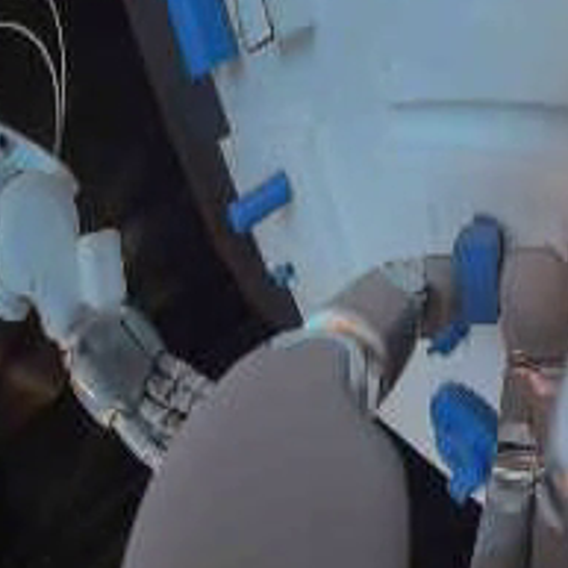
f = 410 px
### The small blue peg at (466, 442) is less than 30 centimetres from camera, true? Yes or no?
yes

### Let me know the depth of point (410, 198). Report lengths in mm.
157 millimetres

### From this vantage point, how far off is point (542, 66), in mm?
79 millimetres

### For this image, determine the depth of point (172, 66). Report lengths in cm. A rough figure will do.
46 centimetres

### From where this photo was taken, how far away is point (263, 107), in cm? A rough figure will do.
26 centimetres

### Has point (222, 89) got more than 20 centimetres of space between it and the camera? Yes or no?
yes

